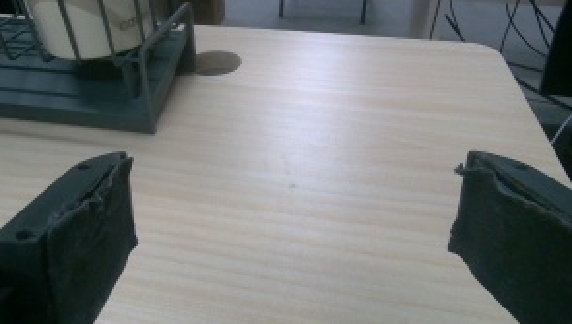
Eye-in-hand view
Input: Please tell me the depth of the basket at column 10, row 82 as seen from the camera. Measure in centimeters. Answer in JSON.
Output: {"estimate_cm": 29.5}
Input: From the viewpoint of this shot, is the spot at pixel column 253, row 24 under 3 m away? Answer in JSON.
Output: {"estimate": true}
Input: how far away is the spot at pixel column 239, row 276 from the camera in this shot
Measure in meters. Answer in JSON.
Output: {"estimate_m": 0.198}
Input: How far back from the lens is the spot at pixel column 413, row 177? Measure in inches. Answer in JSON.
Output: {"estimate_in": 10.1}
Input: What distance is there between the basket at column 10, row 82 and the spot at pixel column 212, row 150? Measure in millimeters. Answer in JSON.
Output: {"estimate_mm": 167}
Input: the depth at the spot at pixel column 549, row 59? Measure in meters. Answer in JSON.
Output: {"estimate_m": 1.225}
